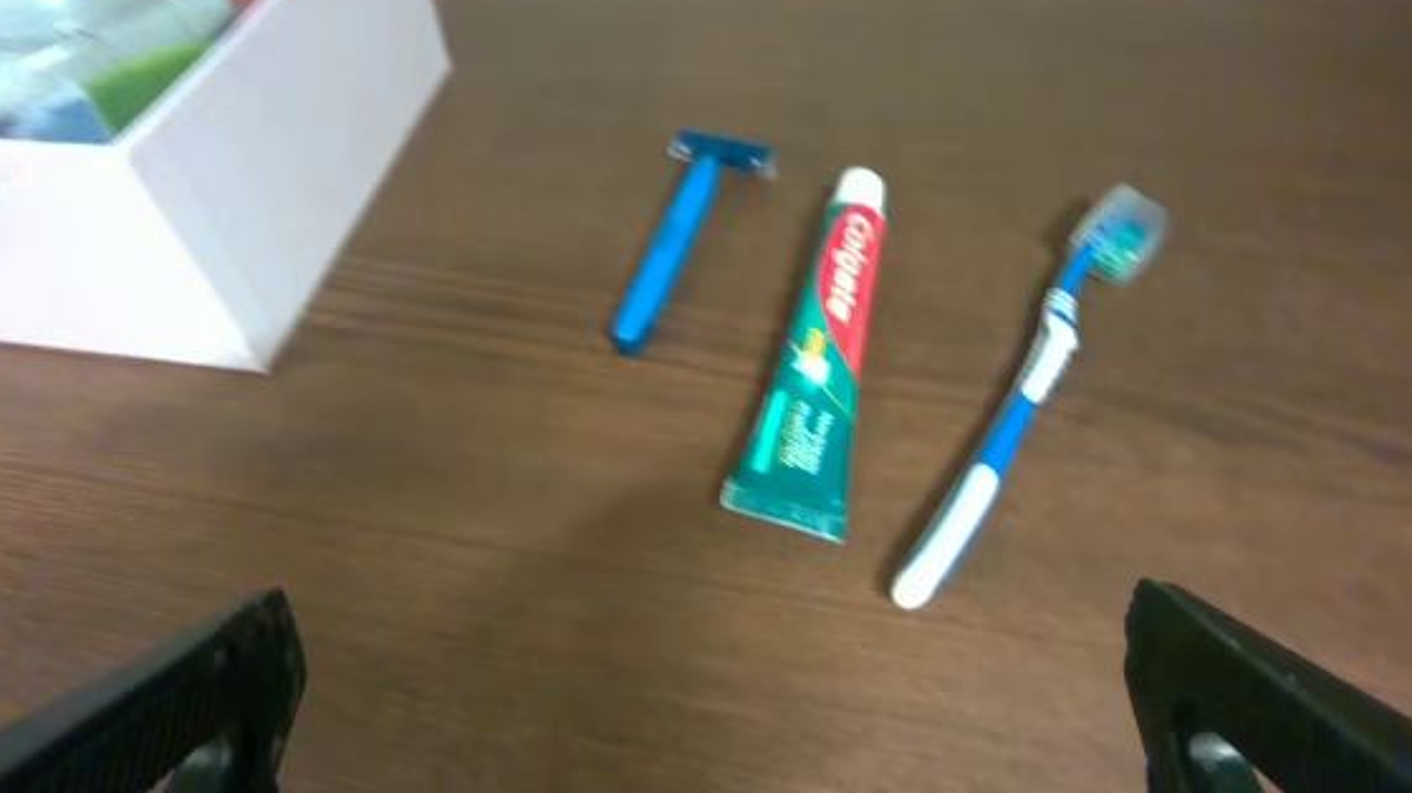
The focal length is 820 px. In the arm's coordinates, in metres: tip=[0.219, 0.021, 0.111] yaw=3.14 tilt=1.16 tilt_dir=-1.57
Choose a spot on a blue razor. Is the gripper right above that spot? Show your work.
Blue razor: at (713, 152)
Spot straight below the gripper: below the picture
Offset right in the picture: about 0.007 m
Offset up in the picture: about 0.244 m
Picture right, in the arm's axes = (cos(yaw), sin(yaw)) = (cos(3.14), sin(3.14)) = (-1.000, 0.002)
Picture up, in the arm's axes = (-sin(yaw), cos(yaw)) = (-0.002, -1.000)
Move = offset right * picture right + offset up * picture up = 0.007 * (-1.000, 0.002) + 0.244 * (-0.002, -1.000) = (-0.007, -0.244) m
New position = tip + move = (0.219, 0.021) + (-0.007, -0.244) = (0.212, -0.223) m
Length of the move = sqrt((-0.007)^2 + (-0.244)^2) = 0.244 m
Lined up (within 0.02 m)? 0.244 >= 0.02, so no
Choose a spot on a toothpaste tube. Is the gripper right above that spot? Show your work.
Toothpaste tube: at (786, 486)
Spot straight below the gripper: below the picture
Offset right in the picture: about 0.026 m
Offset up in the picture: about 0.087 m
Picture right, in the arm's axes = (cos(yaw), sin(yaw)) = (cos(3.14), sin(3.14)) = (-1.000, 0.002)
Picture up, in the arm's axes = (-sin(yaw), cos(yaw)) = (-0.002, -1.000)
Move = offset right * picture right + offset up * picture up = 0.026 * (-1.000, 0.002) + 0.087 * (-0.002, -1.000) = (-0.026, -0.087) m
New position = tip + move = (0.219, 0.021) + (-0.026, -0.087) = (0.193, -0.066) m
Length of the move = sqrt((-0.026)^2 + (-0.087)^2) = 0.091 m
Lined up (within 0.02 m)? 0.091 >= 0.02, so no
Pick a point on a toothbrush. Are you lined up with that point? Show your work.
Toothbrush: at (1117, 236)
Spot straight below the gripper: below the picture
Offset right in the picture: about 0.153 m
Offset up in the picture: about 0.186 m
Picture right, in the arm's axes = (cos(yaw), sin(yaw)) = (cos(3.14), sin(3.14)) = (-1.000, 0.002)
Picture up, in the arm's axes = (-sin(yaw), cos(yaw)) = (-0.002, -1.000)
Move = offset right * picture right + offset up * picture up = 0.153 * (-1.000, 0.002) + 0.186 * (-0.002, -1.000) = (-0.153, -0.186) m
New position = tip + move = (0.219, 0.021) + (-0.153, -0.186) = (0.066, -0.165) m
Length of the move = sqrt((-0.153)^2 + (-0.186)^2) = 0.241 m
Lined up (within 0.02 m)? 0.241 >= 0.02, so no
